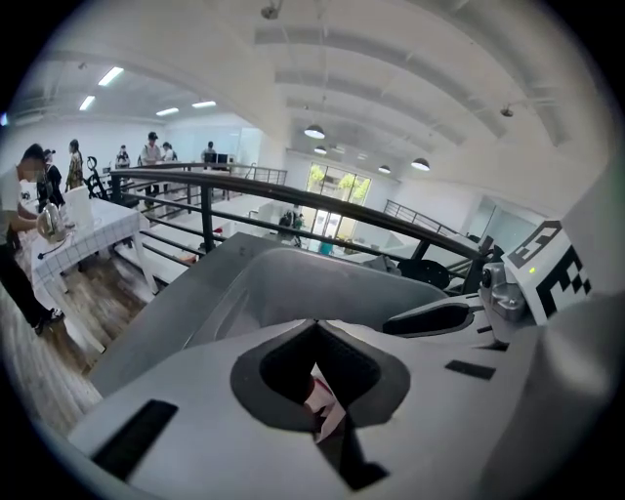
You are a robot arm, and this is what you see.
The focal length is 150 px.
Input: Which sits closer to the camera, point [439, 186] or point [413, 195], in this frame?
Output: Point [439, 186], I think.
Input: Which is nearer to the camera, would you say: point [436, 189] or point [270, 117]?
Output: The closer one is point [270, 117].
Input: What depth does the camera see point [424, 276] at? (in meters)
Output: It's about 0.71 meters away.
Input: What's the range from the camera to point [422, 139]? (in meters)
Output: About 3.50 meters.
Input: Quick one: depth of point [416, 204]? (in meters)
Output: Roughly 5.08 meters from the viewpoint.
